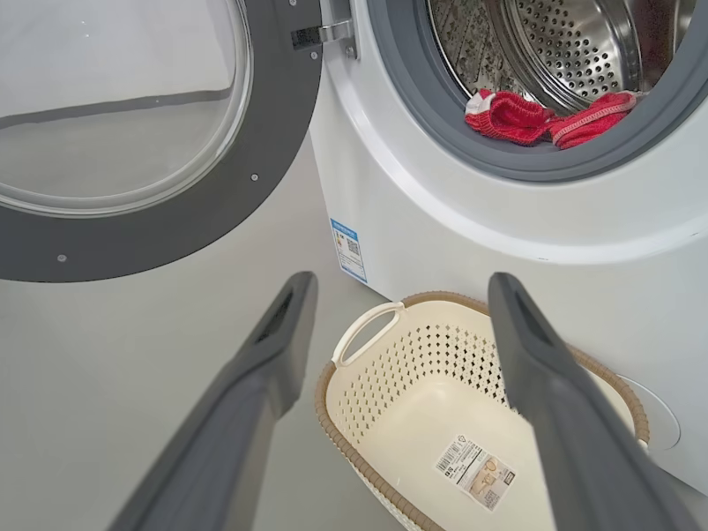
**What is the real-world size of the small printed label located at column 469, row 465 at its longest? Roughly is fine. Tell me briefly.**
Somewhere around 0.08 m.

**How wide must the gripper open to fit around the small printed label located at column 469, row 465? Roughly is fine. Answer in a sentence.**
I'd estimate 0.05 m.

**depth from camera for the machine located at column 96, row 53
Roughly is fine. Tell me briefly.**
0.37 m, roughly.

